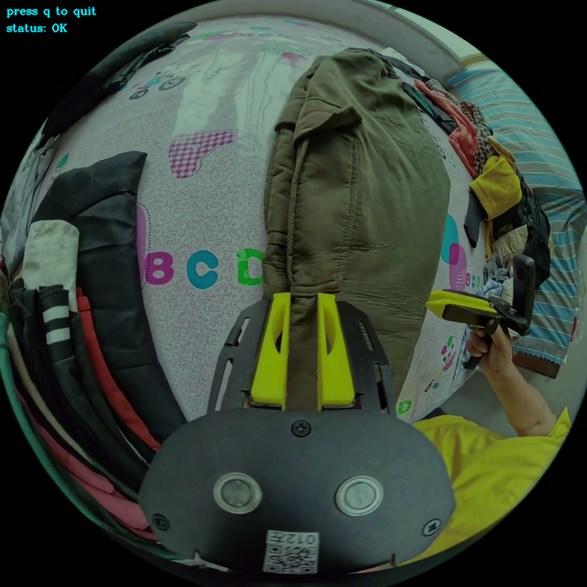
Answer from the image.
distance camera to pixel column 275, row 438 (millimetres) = 44
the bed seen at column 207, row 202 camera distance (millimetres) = 169
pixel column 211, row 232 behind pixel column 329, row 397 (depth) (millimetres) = 112
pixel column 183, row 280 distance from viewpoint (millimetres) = 175
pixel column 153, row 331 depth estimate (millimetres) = 173
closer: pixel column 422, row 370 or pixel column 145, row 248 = pixel column 145, row 248
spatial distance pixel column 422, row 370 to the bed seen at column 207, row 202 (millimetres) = 535
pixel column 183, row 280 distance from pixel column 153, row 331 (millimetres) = 82
